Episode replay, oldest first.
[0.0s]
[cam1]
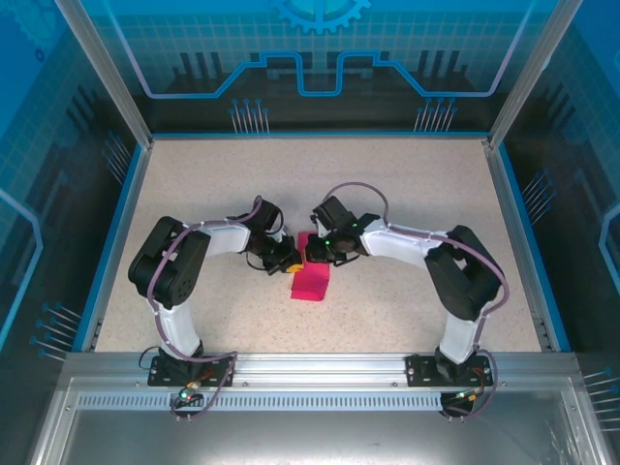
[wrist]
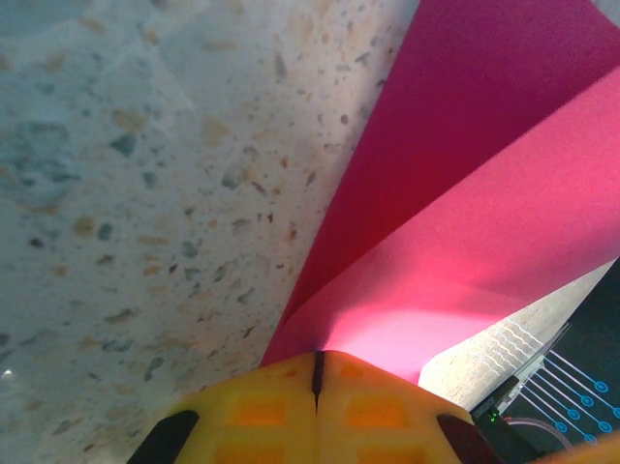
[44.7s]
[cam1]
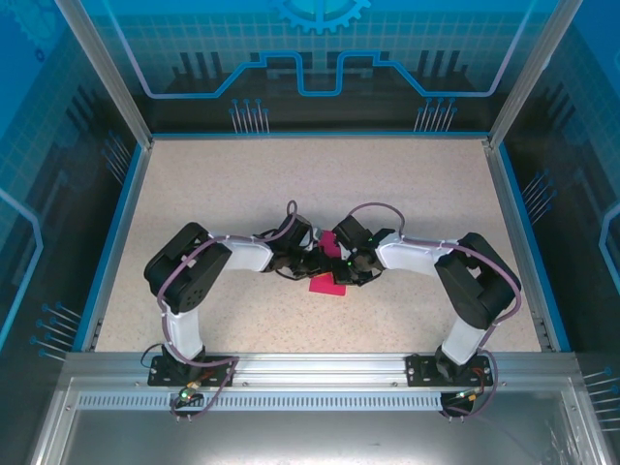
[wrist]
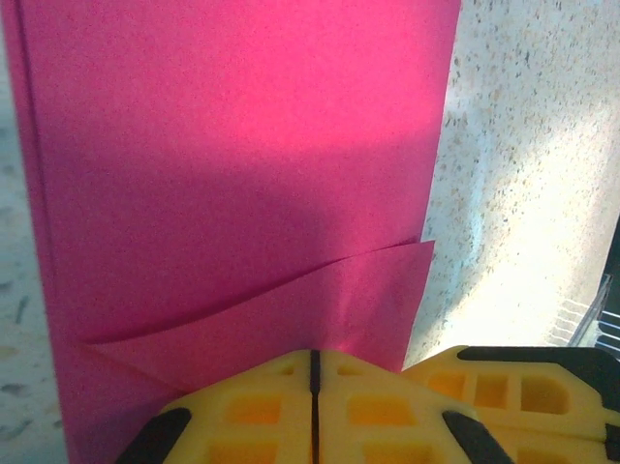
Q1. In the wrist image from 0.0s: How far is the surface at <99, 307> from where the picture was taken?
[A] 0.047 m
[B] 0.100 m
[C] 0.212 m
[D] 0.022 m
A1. [A] 0.047 m

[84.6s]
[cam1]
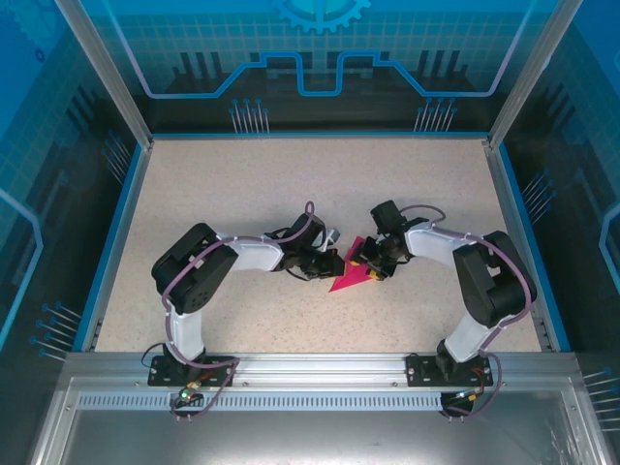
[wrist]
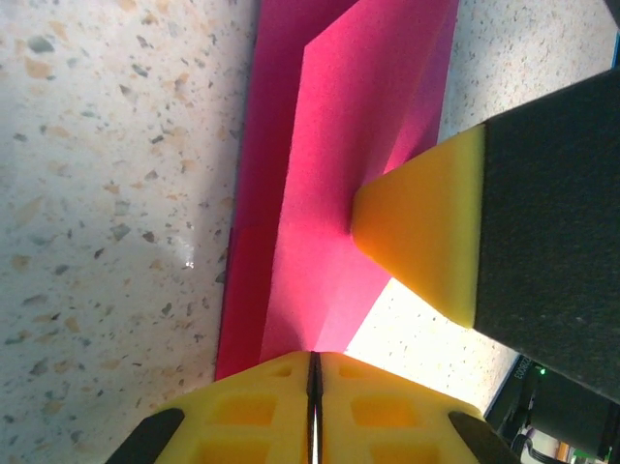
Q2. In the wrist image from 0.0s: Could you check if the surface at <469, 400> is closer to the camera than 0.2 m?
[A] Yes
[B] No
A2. [B] No

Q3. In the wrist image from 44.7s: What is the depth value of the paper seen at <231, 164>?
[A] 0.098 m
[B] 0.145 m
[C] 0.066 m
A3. [C] 0.066 m

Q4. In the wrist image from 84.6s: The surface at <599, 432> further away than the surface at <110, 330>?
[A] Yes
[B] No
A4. [A] Yes

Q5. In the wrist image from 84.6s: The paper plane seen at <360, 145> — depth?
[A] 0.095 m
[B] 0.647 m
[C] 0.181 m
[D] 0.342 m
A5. [A] 0.095 m

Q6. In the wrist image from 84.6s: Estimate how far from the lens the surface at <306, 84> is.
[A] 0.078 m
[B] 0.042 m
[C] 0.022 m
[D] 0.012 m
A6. [A] 0.078 m

